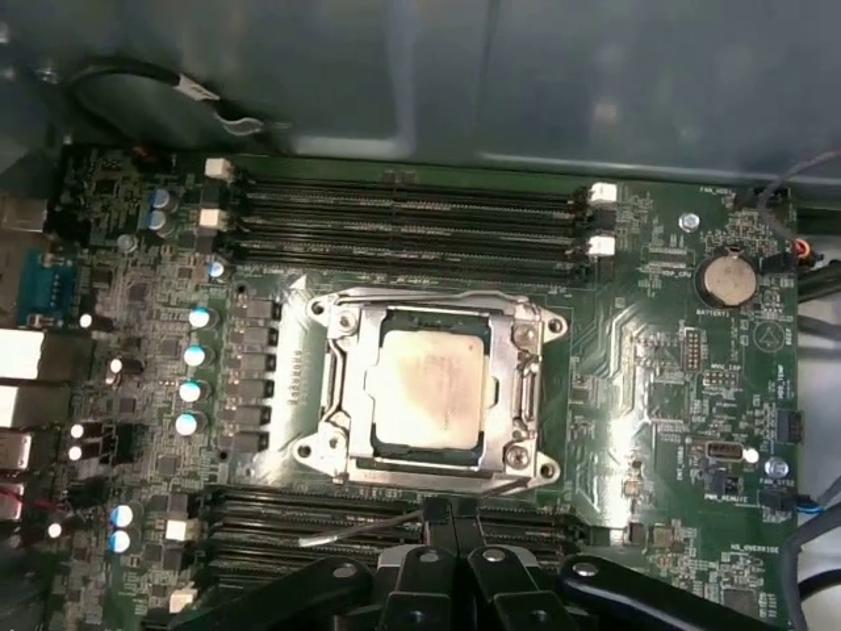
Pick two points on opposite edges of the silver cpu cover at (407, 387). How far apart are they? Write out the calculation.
Real span ≈ 8.3 cm
Edges: (323, 383), (539, 395)
Apparent span = √((539 - 323)² + (395 - 383)²) = 216 px
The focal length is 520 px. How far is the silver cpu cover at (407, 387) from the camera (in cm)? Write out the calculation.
Depth = focal length × real span / apparent span = 520 × 8.3 / 216 = 20.0 cm
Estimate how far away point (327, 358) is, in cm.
20.1
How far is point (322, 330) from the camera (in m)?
0.207
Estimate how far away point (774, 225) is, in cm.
19.2
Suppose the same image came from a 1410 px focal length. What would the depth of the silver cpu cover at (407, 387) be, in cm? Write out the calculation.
Depth = focal length × real span / apparent span = 1410 × 8.3 / 216 = 54.2 cm
